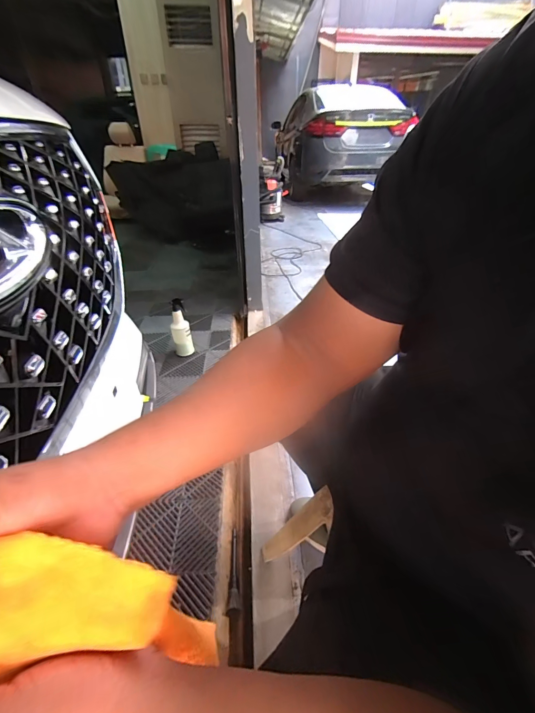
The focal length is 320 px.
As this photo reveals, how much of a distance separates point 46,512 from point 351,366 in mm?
279

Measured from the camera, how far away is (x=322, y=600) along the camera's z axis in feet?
1.072

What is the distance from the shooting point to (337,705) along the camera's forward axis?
214mm

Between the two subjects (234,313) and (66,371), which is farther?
(234,313)

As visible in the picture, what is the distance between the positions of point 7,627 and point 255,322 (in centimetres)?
179.4

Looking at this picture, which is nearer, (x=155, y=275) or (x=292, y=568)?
(x=292, y=568)

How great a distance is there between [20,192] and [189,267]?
2.400 m

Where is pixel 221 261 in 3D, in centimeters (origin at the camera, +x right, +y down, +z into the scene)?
(-39.1, -80.2, 274.2)

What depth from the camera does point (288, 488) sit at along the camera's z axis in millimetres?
1013

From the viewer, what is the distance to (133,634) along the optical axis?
21.3 cm

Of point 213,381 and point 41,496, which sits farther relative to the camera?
point 213,381

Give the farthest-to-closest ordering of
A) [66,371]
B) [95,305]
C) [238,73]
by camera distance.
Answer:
[238,73]
[95,305]
[66,371]

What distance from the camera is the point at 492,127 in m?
0.188

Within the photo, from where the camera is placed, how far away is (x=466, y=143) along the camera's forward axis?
19.7 cm

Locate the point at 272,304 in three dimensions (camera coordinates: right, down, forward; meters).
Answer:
(0.038, -0.355, 2.187)

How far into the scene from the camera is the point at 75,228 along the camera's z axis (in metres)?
0.471

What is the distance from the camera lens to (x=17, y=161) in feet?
1.270

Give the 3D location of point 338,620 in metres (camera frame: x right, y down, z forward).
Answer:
(0.067, 0.250, 0.305)

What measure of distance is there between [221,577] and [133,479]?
0.725 metres

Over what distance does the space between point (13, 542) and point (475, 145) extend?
37.5 cm

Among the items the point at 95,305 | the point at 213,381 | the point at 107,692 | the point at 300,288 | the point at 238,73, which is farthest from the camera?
the point at 300,288

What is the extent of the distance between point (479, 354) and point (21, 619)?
32.8 centimetres

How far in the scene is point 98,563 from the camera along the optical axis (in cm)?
22.0
